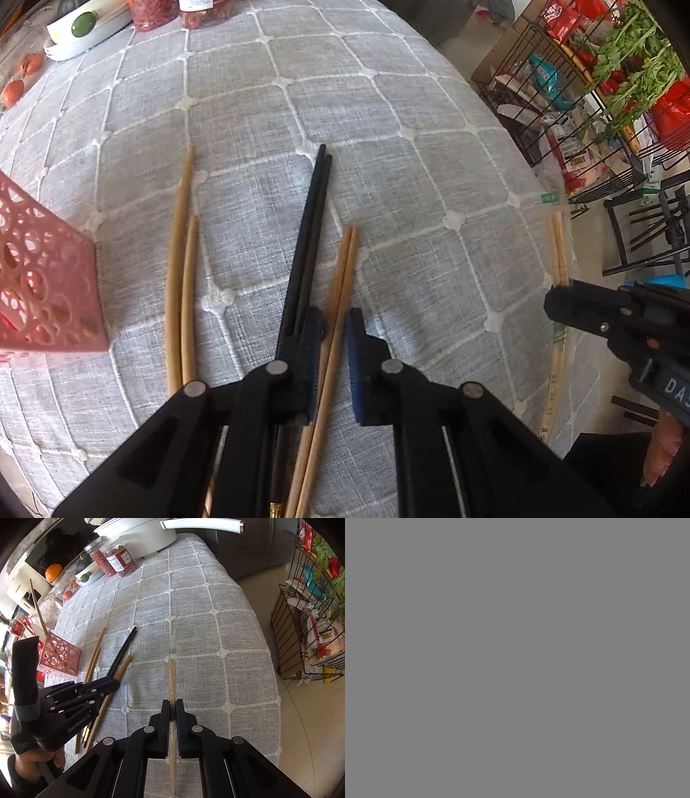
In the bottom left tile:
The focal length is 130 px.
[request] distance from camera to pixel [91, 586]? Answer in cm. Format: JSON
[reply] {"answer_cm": 33.2}
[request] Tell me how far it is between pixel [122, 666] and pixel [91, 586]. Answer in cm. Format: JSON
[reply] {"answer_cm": 37.9}
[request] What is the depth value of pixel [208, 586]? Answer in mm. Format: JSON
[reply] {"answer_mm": 200}
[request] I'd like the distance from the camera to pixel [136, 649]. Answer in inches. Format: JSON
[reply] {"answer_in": 8.1}
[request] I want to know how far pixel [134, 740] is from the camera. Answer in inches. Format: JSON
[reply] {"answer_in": 2.6}
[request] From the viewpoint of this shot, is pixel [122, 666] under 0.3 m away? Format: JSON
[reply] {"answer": true}
